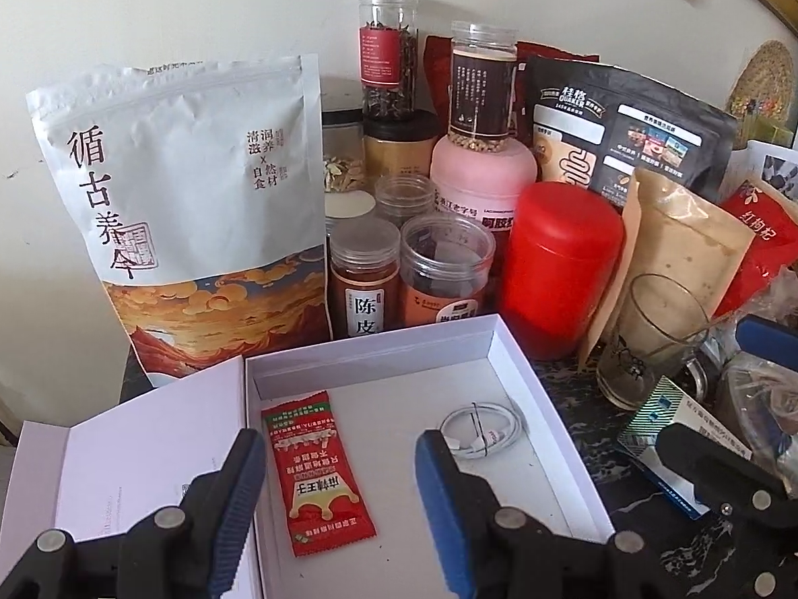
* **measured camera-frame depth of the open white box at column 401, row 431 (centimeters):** 33
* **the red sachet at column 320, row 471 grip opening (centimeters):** 6
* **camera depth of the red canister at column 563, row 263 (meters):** 0.30
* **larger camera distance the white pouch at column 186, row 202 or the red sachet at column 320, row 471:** red sachet
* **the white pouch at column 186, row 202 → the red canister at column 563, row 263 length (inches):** 11
